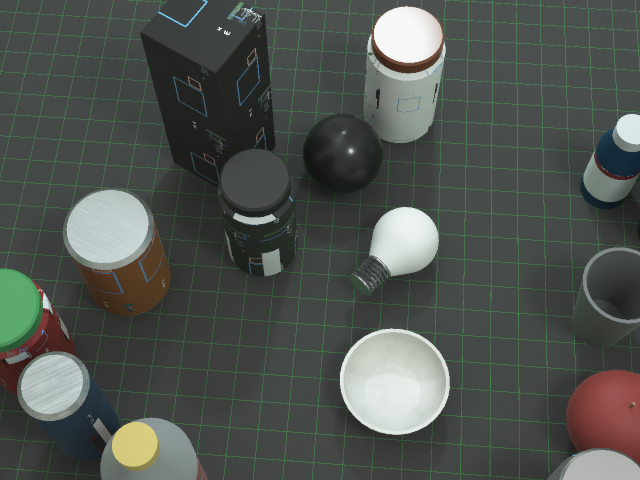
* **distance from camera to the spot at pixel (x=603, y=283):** 89.4 centimeters.
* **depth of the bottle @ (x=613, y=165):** 89.5 centimeters.
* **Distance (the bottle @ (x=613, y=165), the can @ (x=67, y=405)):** 49.9 centimeters.
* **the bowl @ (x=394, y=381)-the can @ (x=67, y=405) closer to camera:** The can.
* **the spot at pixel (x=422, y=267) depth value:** 90.6 centimeters.
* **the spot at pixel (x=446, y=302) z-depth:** 92.1 centimeters.
